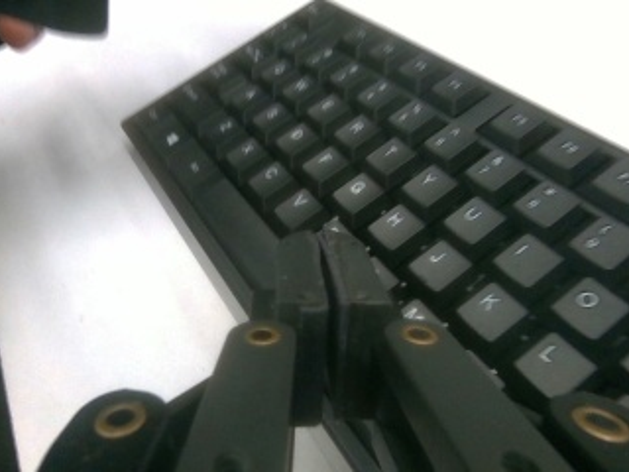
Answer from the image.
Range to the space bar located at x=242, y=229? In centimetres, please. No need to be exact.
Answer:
around 15 cm
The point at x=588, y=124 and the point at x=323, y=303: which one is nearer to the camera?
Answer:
the point at x=323, y=303
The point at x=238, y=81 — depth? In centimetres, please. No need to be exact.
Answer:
around 20 cm
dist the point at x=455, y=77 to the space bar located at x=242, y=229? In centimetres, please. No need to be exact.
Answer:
around 10 cm
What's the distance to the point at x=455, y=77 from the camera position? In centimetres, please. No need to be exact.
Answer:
around 17 cm
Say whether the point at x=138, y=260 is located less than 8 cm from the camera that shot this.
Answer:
no
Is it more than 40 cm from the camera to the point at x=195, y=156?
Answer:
no
